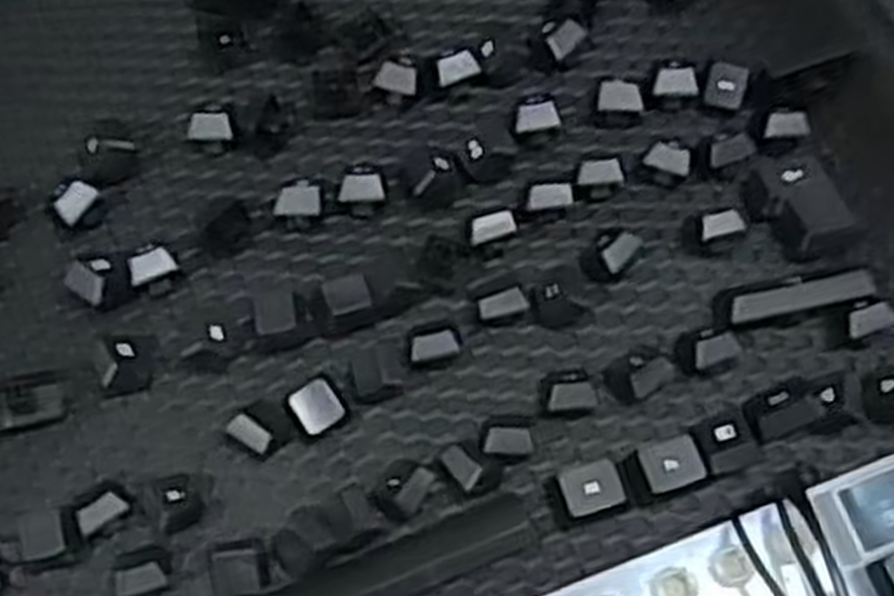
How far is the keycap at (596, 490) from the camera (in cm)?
37.0
